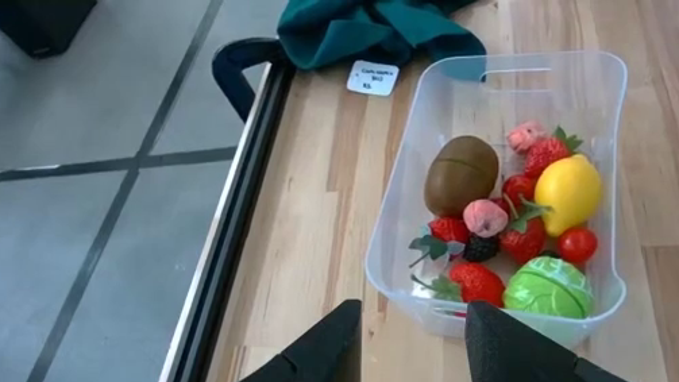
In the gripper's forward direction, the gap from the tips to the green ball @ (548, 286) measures 123mm.
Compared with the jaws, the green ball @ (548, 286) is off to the right.
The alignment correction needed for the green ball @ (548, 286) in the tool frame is 81mm to the right and 47mm down.
